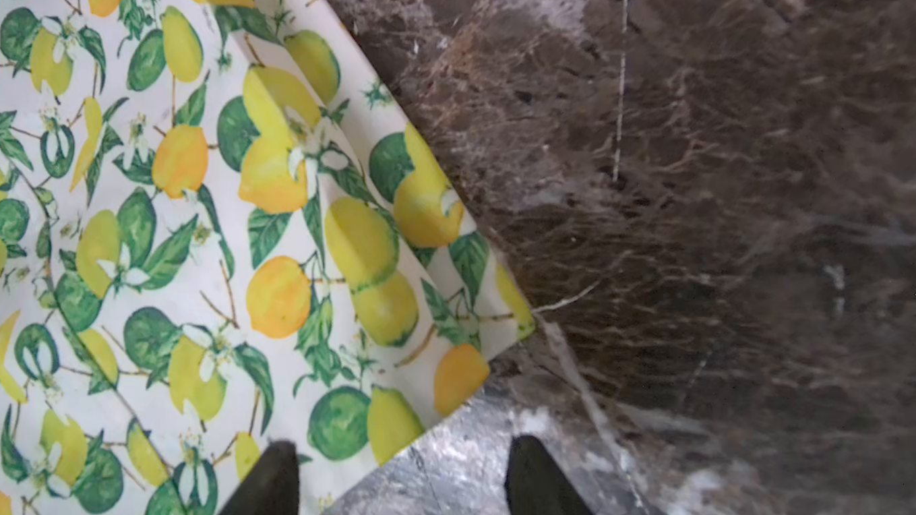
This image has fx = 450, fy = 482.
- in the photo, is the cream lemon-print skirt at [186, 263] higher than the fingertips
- Yes.
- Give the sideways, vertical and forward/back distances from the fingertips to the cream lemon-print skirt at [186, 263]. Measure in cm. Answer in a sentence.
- My fingers reach the cream lemon-print skirt once I move 6.6 cm to the left, 0.9 cm up and 5.7 cm forward.
